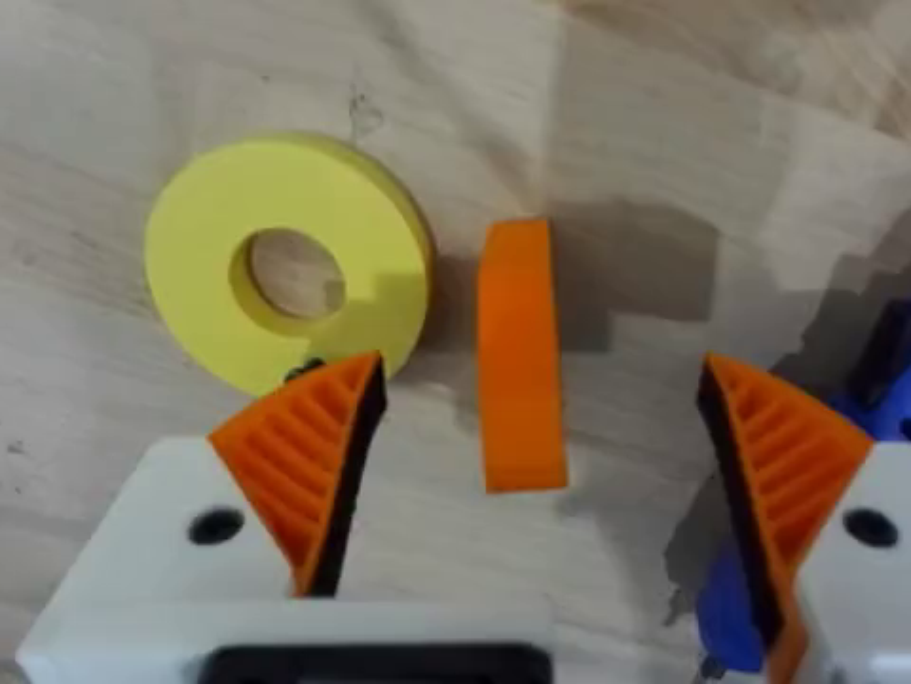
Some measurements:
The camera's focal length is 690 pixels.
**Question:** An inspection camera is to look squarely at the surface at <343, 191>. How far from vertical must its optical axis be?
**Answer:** ~1°

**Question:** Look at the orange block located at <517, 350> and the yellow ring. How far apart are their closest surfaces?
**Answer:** ~0.8 inches

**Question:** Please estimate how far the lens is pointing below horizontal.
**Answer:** ~62°

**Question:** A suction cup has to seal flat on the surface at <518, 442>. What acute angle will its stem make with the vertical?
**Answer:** ~47°

